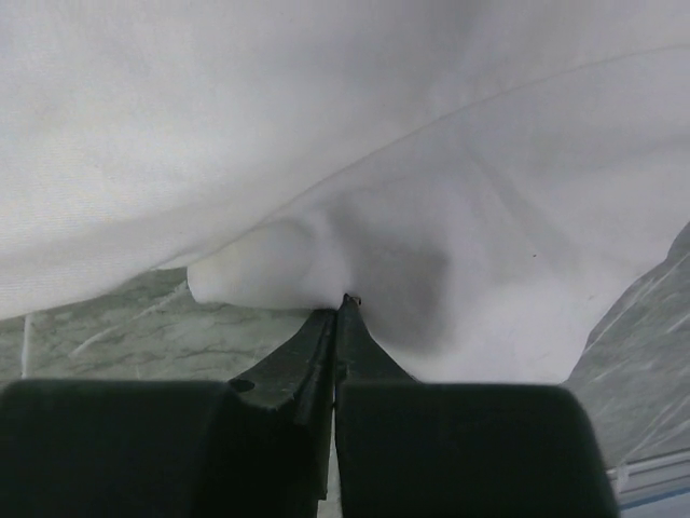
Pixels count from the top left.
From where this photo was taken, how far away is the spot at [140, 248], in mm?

113 millimetres

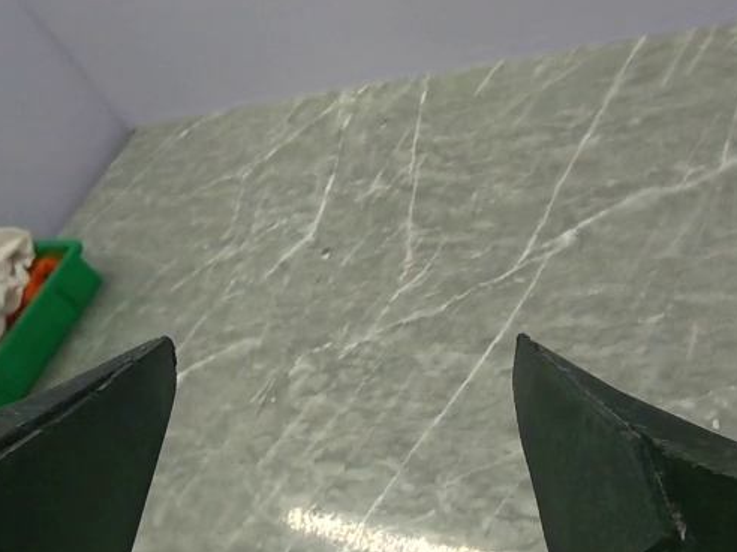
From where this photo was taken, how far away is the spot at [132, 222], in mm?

796 millimetres

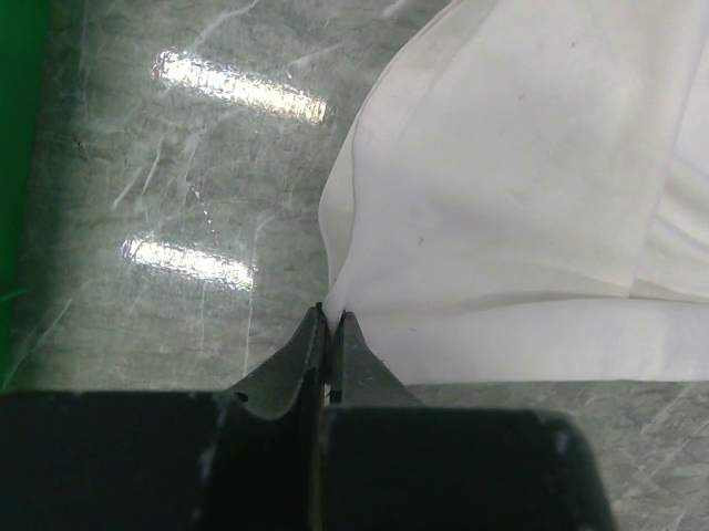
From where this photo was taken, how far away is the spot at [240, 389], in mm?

81 millimetres

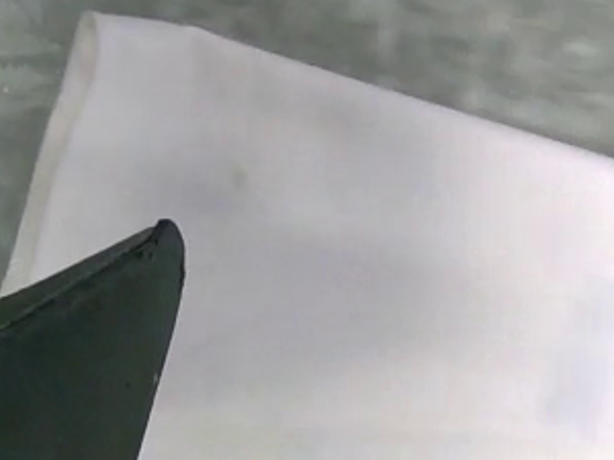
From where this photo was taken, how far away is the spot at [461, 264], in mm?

277 millimetres

